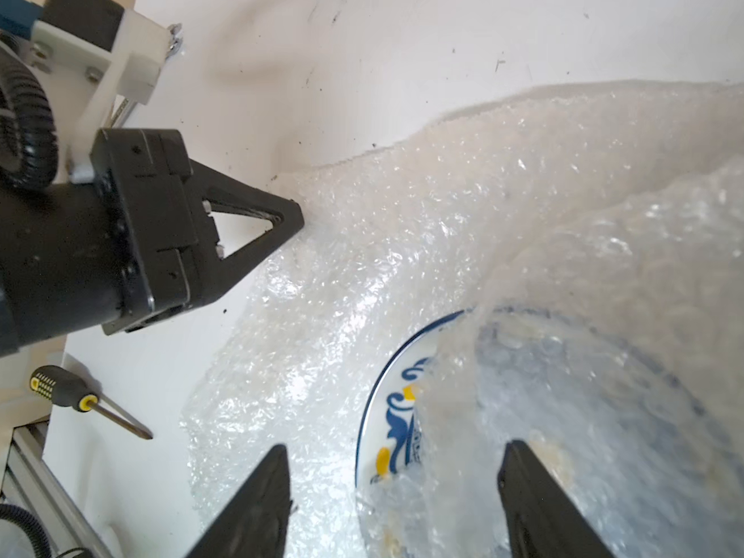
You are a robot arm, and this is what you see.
**Question:** How far is the wrap near (427, 212) displaced sideways from the gripper fingers? Tell me briefly.
**Answer:** Roughly 20 millimetres right for the wrap near (427, 212).

**Question:** is the screwdriver near (66, 388) more right than the gripper fingers
**Answer:** No.

**Question:** Looking at this photo, what's the depth of the wrap near (427, 212)? Tell me briefly.
**Answer:** Looks like 203 millimetres.

